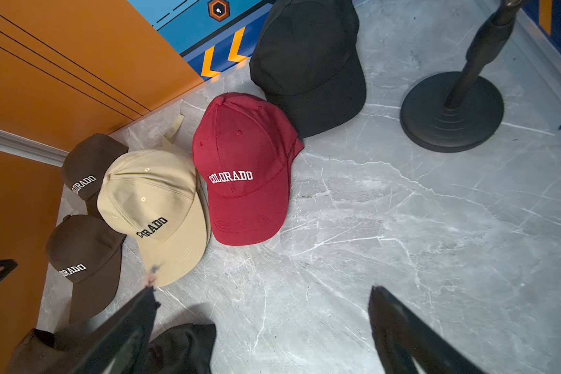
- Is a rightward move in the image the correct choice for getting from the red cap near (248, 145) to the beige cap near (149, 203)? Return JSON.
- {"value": "no"}
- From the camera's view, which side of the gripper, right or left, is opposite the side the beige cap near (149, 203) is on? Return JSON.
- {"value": "right"}
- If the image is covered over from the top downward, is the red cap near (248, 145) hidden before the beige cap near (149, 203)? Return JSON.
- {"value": "yes"}
